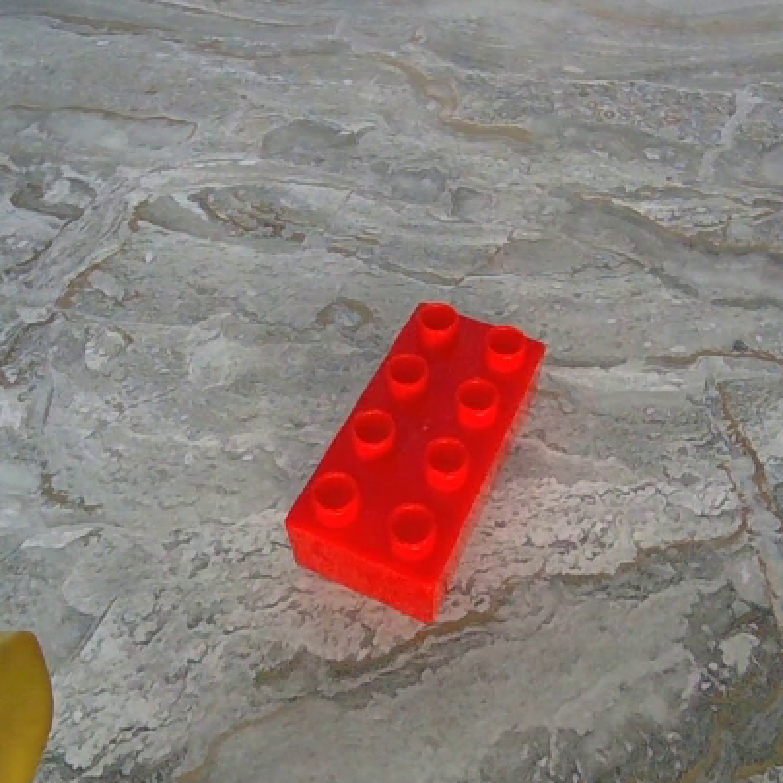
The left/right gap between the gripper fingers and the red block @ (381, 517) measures 0.007 metres to the left.
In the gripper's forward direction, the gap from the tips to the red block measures 0.050 metres.
